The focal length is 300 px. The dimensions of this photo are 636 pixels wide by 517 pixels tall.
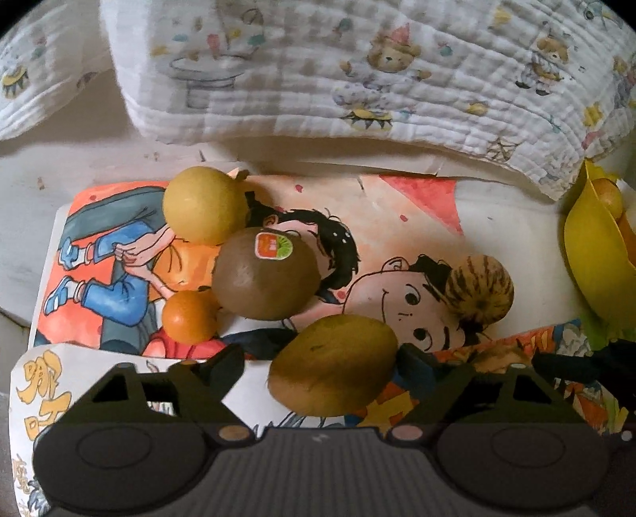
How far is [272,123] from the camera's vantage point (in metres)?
0.141

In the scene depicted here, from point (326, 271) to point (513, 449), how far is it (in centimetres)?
18.0

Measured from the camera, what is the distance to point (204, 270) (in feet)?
0.654

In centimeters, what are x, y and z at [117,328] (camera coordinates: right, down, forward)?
(-13.9, 3.6, 16.4)

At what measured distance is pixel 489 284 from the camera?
17.4 centimetres

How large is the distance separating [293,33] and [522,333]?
0.886ft

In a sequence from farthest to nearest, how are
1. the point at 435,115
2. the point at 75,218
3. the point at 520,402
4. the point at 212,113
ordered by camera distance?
the point at 75,218 > the point at 435,115 > the point at 212,113 > the point at 520,402

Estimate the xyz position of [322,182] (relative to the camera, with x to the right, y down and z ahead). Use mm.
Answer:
(2, -82, 250)

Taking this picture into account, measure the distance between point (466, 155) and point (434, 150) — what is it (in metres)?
0.028

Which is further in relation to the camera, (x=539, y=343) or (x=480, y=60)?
(x=539, y=343)

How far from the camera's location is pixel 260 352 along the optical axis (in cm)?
17.8

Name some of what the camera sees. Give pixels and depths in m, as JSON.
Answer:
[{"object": "small orange", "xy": [189, 317], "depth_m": 0.158}, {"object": "green-brown kiwi", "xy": [332, 363], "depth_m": 0.135}, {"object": "stickered kiwi", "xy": [264, 273], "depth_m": 0.158}, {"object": "yellow fruit", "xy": [204, 205], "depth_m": 0.175}]

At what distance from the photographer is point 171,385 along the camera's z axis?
3.19 inches

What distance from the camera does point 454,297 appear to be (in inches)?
7.44

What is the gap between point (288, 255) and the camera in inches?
6.42

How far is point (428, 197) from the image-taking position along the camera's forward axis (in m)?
0.258

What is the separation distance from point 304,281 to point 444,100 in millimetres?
154

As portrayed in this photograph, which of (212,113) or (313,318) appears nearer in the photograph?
(212,113)
